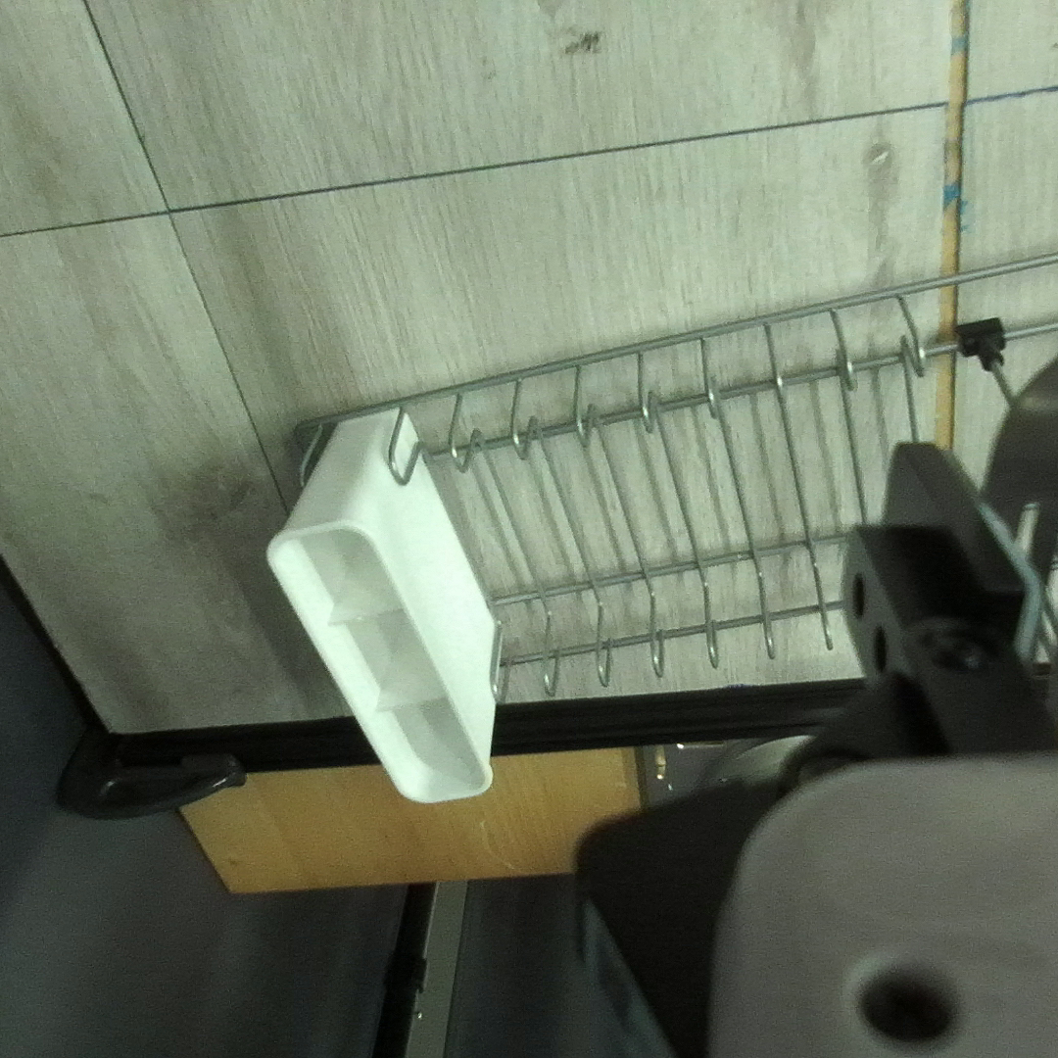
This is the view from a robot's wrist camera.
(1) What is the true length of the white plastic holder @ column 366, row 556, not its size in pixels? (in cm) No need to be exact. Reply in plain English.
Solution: It comes to about 17 centimetres.
